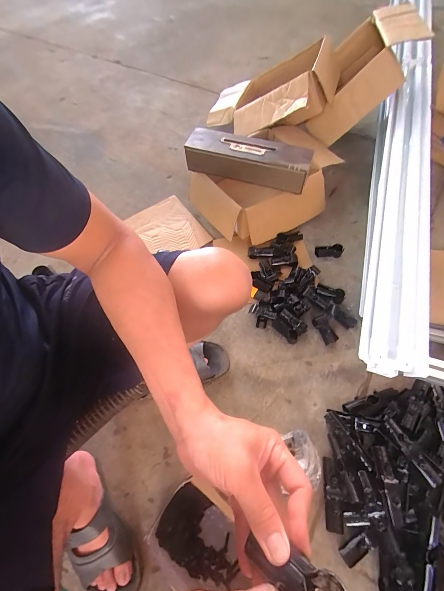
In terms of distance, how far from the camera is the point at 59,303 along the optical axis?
442 millimetres

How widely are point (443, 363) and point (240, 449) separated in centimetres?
56.4

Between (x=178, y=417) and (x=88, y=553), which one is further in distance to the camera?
(x=88, y=553)

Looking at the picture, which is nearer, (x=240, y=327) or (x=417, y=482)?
(x=417, y=482)

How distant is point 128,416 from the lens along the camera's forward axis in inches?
26.86

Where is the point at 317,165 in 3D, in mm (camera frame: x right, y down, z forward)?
(331, -454, 945)

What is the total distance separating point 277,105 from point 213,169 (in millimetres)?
453

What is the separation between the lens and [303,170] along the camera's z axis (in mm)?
795

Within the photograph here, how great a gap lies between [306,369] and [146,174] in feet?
3.398

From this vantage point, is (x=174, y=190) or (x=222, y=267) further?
(x=174, y=190)

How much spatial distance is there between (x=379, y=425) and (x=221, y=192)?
775mm

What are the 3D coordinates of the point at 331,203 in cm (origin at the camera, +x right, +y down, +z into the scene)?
(39.3, -33.2, 97.7)

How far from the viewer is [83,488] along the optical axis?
1.755 feet

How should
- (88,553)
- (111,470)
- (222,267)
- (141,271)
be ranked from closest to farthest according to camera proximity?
(141,271)
(222,267)
(88,553)
(111,470)

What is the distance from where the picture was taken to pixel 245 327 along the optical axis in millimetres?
789

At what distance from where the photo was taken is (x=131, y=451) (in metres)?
0.647

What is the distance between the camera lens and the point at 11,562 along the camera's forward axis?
31.9 centimetres

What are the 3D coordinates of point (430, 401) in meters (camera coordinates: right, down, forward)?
(0.497, 0.252, 0.646)

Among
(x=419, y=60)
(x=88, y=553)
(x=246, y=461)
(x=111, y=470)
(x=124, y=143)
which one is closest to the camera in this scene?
(x=246, y=461)

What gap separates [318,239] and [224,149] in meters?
0.435

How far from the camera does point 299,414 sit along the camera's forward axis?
68.4cm

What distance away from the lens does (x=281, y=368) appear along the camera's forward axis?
72.8 centimetres

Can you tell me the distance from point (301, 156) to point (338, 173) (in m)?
0.322
